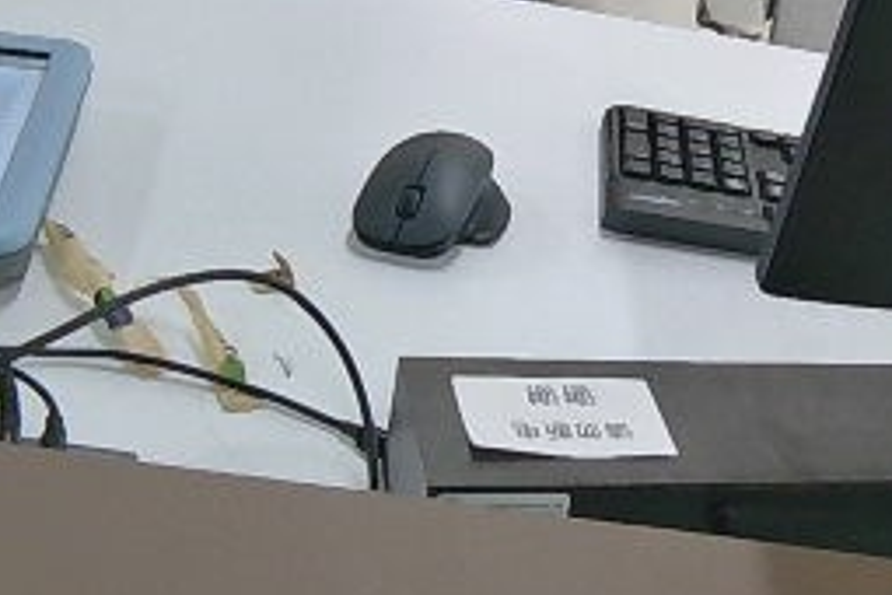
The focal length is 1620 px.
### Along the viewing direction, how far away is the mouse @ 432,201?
around 81.9 cm

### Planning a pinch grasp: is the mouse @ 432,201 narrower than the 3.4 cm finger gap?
no

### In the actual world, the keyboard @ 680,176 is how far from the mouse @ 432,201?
around 16.2 cm

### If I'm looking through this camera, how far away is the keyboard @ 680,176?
around 91.8 cm

